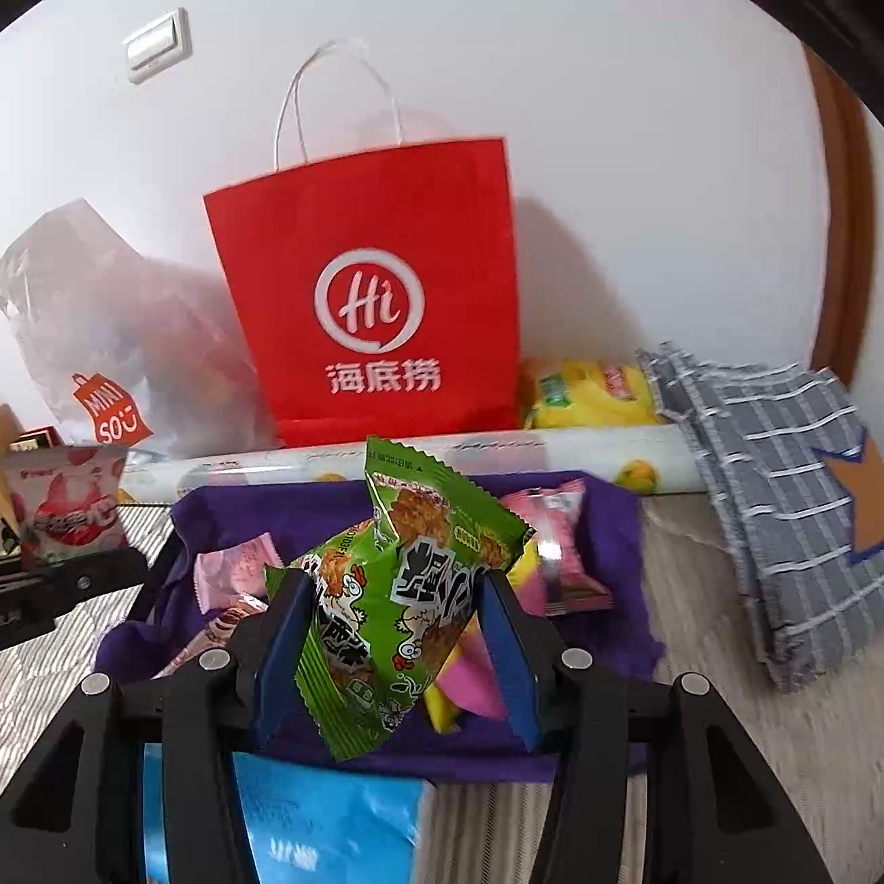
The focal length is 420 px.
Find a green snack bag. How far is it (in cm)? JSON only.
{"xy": [395, 578], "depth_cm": 10.0}
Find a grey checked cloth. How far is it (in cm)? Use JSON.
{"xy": [746, 458], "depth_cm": 22.3}
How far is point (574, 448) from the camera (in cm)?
30.3
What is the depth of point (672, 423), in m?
0.307
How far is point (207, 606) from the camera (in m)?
0.262
